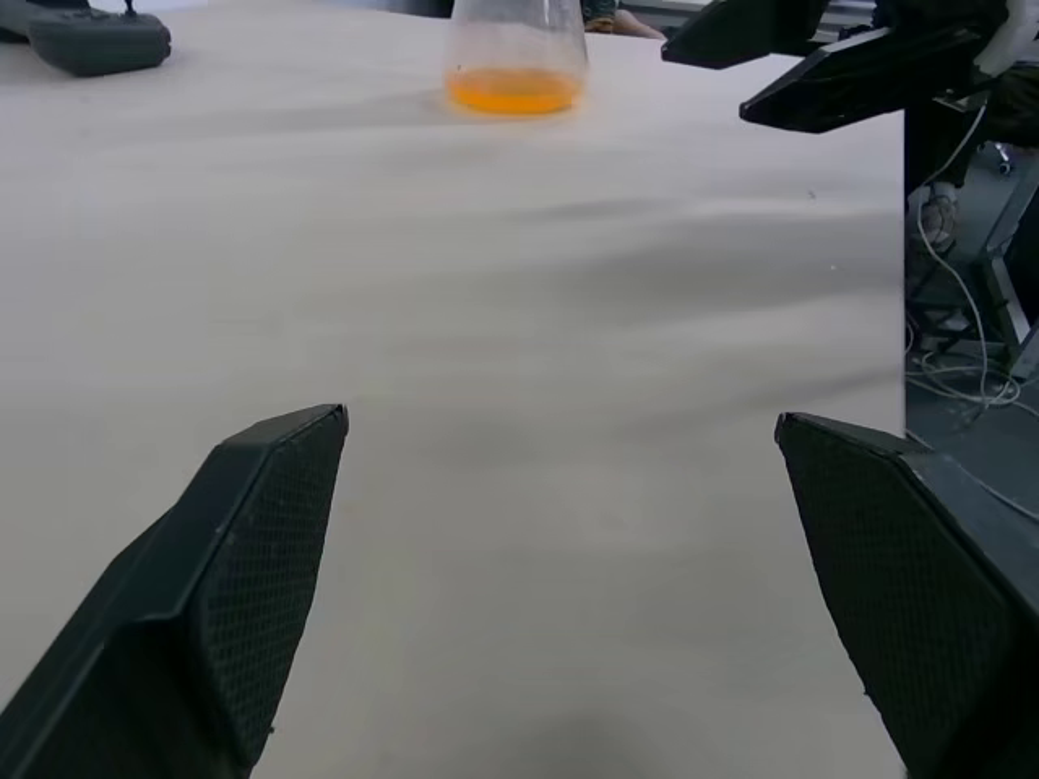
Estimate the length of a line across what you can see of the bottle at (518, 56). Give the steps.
Actual size ≈ 9.4 cm
Opposite edges: (448, 56), (586, 56)
Size in the image = 586 − 448 = 138 px
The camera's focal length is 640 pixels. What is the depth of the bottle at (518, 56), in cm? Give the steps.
Distance from the camera = focal length × actual size / size in the image = 640 × 9.4 / 138 = 43.6 cm
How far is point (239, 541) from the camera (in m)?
0.064
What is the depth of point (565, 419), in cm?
16.7
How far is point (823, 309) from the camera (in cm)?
23.0
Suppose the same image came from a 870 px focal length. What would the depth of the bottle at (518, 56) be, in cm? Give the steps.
Distance from the camera = focal length × actual size / size in the image = 870 × 9.4 / 138 = 59.3 cm
